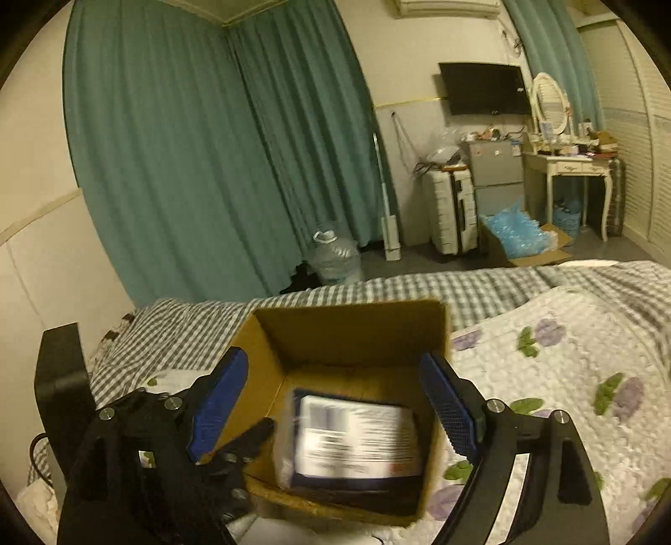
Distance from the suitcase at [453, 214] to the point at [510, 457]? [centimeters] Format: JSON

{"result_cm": 169.5}

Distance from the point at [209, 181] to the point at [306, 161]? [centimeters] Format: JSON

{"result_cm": 93.6}

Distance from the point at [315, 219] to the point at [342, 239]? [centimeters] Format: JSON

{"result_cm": 66.9}

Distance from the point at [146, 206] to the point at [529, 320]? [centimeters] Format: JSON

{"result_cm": 122.1}

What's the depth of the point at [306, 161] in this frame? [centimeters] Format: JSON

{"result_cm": 192.6}

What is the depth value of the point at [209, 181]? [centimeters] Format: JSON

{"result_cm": 122.4}

